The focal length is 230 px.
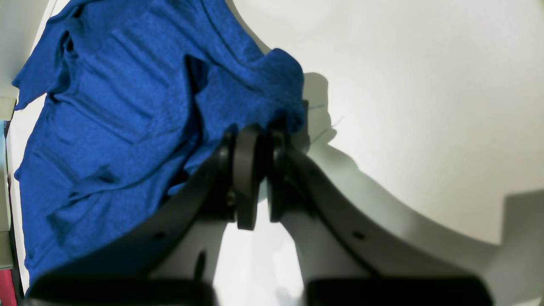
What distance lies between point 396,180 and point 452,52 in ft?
0.199

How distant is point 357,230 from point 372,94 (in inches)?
3.17

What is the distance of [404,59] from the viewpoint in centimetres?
11.0

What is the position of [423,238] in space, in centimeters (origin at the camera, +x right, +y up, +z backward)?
(6.7, -3.8, -10.2)

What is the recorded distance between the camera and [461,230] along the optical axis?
3.72 inches

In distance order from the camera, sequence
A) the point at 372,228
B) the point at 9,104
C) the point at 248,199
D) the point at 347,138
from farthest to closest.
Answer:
the point at 9,104 → the point at 347,138 → the point at 248,199 → the point at 372,228

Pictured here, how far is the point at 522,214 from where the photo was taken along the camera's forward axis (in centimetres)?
8.5

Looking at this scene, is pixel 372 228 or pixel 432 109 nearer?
pixel 372 228

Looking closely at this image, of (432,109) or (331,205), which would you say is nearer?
(331,205)

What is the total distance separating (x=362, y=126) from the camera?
0.388 feet

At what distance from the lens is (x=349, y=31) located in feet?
0.410

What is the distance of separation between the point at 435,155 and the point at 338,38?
0.256ft

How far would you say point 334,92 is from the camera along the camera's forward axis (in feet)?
0.418

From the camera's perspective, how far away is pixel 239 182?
0.289 ft

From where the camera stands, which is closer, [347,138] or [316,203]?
[316,203]

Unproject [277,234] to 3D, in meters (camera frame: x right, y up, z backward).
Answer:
(0.004, -0.049, -0.141)

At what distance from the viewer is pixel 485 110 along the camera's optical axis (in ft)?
0.305

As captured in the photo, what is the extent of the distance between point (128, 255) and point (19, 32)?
2.522 ft

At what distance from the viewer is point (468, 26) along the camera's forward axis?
0.098 meters

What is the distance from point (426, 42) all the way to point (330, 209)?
9.4 centimetres

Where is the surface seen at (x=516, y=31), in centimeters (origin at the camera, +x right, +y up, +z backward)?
(9.6, 4.8, -8.9)

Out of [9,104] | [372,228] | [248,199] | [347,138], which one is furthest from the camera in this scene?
[9,104]

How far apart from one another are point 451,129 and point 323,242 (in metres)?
0.079
